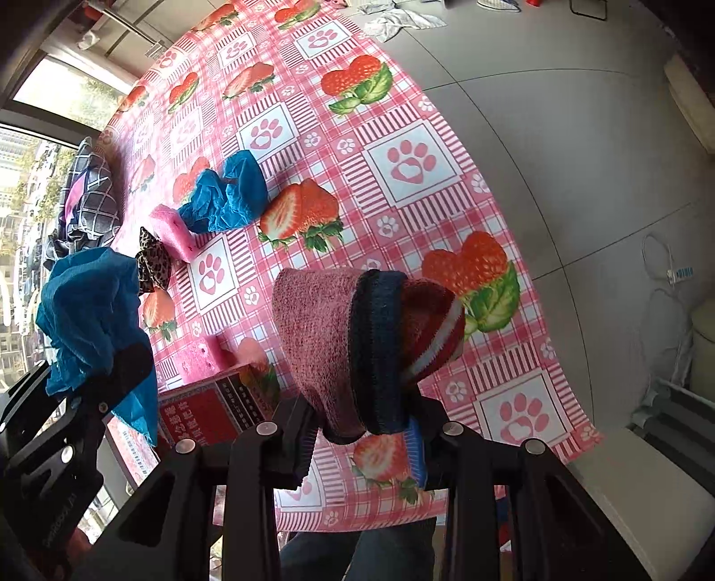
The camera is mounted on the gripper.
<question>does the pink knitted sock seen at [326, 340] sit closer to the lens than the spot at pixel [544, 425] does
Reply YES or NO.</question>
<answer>YES</answer>
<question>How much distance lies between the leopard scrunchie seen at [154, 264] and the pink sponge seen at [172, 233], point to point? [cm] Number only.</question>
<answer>5</answer>
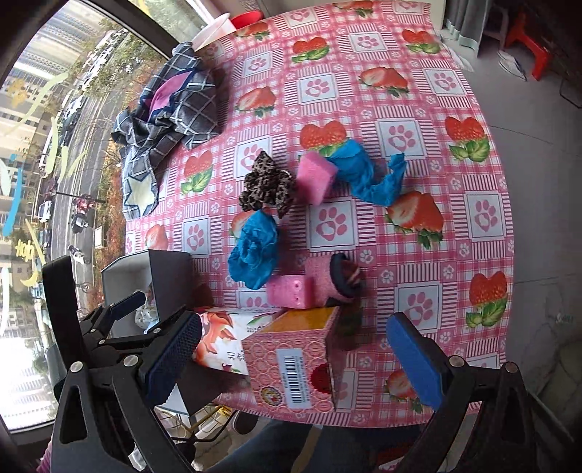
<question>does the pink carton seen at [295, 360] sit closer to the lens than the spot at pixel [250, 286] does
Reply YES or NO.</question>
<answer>YES</answer>
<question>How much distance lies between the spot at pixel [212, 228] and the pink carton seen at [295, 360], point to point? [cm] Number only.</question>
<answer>28</answer>
